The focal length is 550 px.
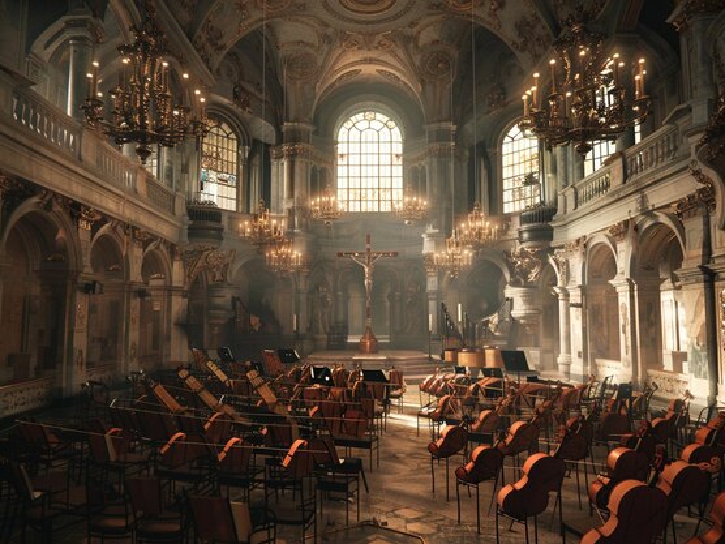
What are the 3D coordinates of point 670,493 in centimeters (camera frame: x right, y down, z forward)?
(255, 183, 450)

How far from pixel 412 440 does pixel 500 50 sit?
19041 mm

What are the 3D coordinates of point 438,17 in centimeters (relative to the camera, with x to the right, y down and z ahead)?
(306, -1019, 2185)

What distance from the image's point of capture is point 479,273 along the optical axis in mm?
24416

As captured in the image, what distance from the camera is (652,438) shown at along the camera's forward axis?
6.34 m

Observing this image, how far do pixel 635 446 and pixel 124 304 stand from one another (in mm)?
13687

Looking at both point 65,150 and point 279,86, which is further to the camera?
point 279,86

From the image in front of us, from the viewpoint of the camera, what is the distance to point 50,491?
5.29 meters

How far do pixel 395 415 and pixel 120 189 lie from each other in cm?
928

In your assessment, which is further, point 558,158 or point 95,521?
point 558,158

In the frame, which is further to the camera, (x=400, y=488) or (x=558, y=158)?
(x=558, y=158)

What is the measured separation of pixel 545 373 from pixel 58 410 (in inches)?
625

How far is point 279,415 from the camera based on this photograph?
778 centimetres

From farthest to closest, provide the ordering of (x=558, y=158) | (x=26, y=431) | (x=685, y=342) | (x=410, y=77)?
(x=410, y=77), (x=558, y=158), (x=685, y=342), (x=26, y=431)

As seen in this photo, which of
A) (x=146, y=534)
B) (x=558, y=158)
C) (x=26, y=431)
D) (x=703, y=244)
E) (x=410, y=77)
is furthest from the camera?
(x=410, y=77)

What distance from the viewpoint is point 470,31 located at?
22859 millimetres

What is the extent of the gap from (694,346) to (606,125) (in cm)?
599

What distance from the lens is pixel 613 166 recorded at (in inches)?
601

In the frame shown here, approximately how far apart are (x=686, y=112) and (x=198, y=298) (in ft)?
58.3

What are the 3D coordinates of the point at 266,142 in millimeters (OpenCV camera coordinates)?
(-4562, -6146, 26018)

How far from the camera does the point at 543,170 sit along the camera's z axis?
21.6m

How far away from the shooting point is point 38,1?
508 inches

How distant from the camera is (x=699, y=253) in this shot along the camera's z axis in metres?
11.3
